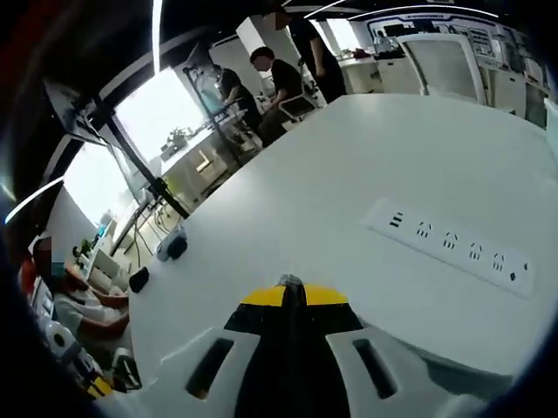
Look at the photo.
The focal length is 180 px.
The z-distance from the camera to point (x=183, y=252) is 0.39m.
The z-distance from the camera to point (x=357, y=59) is 2.37m.
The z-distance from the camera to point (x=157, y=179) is 0.64m.
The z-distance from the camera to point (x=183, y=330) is 0.22m.
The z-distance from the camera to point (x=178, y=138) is 2.37m.
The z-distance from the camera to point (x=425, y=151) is 0.28m.
